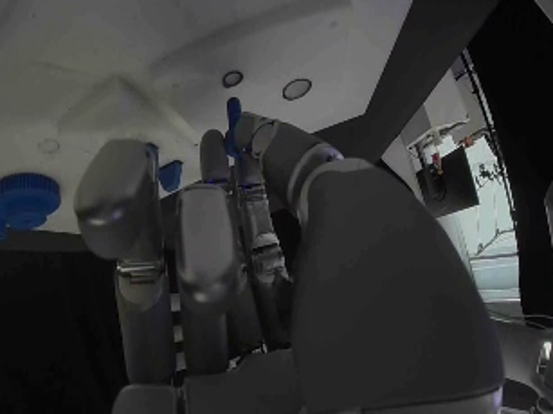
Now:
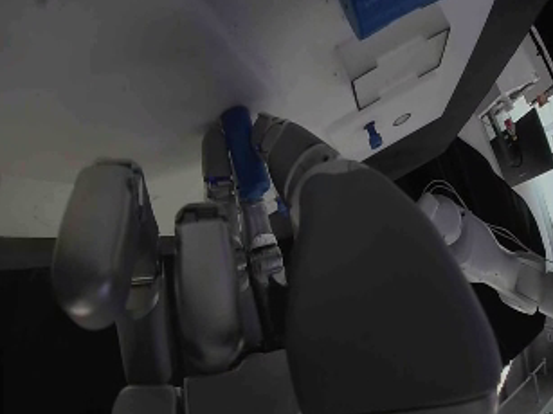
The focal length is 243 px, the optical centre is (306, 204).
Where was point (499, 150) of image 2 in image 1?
[424, 182]
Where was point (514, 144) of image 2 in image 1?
[439, 178]
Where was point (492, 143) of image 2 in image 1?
[418, 174]
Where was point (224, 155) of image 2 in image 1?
moved
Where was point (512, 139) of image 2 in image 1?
[437, 173]
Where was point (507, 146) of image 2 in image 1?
[431, 179]
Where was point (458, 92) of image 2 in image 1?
[388, 79]
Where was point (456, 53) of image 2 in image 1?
out of view
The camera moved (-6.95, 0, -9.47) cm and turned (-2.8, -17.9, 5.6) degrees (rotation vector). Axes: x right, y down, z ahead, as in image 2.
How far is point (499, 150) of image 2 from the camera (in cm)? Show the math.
Match in image 1: (424, 182)
Lens distortion: too large to triangulate
Depth ≈ 141.6 cm
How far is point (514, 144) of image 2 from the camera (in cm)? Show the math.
Match in image 1: (439, 178)
Lens distortion: too large to triangulate
Depth ≈ 132.9 cm
